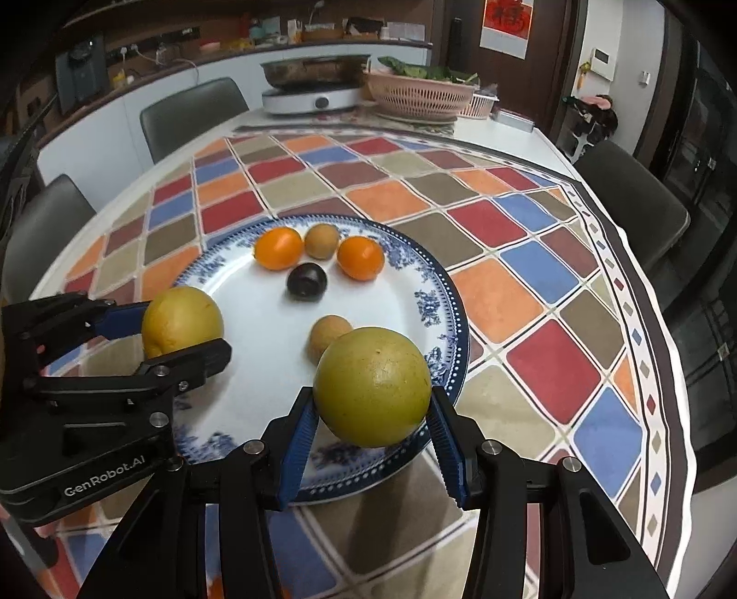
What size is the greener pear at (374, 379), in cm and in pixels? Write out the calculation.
True size ≈ 4.8 cm
Opposite edges: (357, 446), (387, 329)
Apparent size = √((387 − 357)² + (446 − 329)²) = 121 px
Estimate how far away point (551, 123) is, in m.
1.35
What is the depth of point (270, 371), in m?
0.16
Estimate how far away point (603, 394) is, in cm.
15.7
